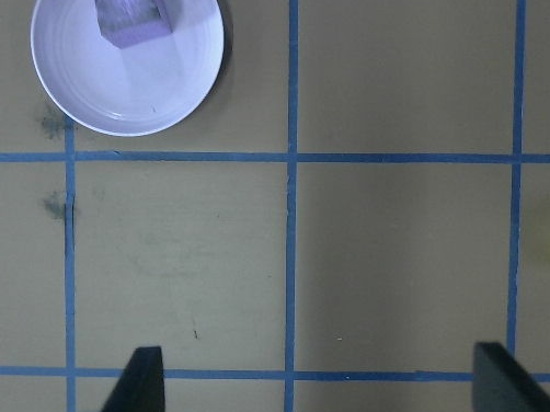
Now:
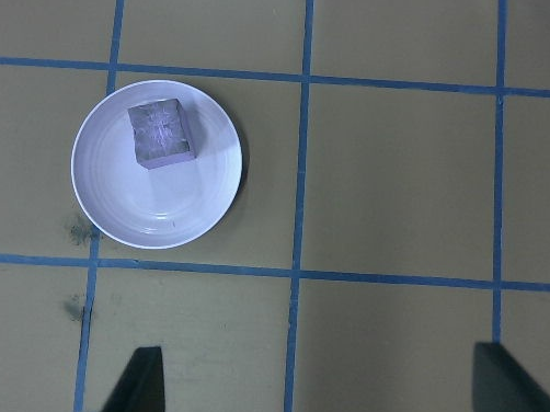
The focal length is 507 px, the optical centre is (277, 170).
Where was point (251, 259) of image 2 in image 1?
[242, 143]
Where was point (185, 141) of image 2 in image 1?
[155, 8]
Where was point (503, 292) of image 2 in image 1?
[523, 165]
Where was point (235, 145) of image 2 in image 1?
[214, 13]
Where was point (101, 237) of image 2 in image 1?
[75, 127]
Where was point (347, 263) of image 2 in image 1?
[349, 142]
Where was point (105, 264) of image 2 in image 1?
[83, 157]
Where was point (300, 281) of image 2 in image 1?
[298, 165]
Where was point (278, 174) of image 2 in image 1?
[267, 47]
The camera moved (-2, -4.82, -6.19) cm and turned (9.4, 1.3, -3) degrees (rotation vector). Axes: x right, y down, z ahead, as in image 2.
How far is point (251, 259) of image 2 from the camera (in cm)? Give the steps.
In image 1: (242, 143)
Lens distortion: small
With the camera's turn undone = (242, 143) rotated by (-9.4, -1.3, 3) degrees = (230, 224)
Disparity in y = 224 - 259 = -35 px
Pixels from centre = 224 - 170 = 54 px
Depth = (focal length * move down - pixels from centre * move ahead) / disparity = (507 * (-4.82) - 54 * (-6.19)) / (-35) = (-2443.74 - (-334.26)) / (-35) = -2109.48 / (-35) = 60.3 cm
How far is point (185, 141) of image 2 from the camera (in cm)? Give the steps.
In image 1: (155, 8)
Lens distortion: small
With the camera's turn undone = (155, 8) rotated by (-9.4, -1.3, 3) degrees = (154, 89)
Disparity in y = 89 - 141 = -52 px
Pixels from centre = 89 - 170 = -81 px
Depth = (focal length * move down - pixels from centre * move ahead) / disparity = (507 * (-4.82) - (-81) * (-6.19)) / (-52) = (-2443.74 - 501.39) / (-52) = -2945.13 / (-52) = 56.6 cm
